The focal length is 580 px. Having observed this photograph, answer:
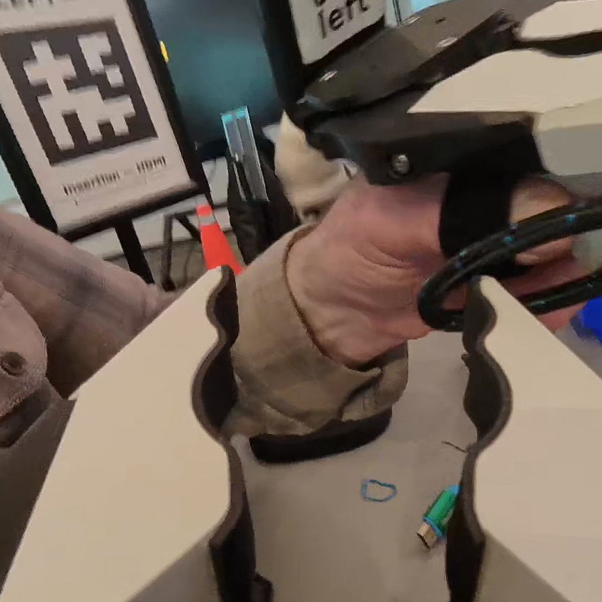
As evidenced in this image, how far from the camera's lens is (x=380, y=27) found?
216mm

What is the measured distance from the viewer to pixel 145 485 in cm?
7.8

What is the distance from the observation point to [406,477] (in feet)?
1.333

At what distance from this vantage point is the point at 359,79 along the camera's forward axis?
0.181 metres

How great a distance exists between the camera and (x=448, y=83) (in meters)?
0.156

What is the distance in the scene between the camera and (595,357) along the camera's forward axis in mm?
485
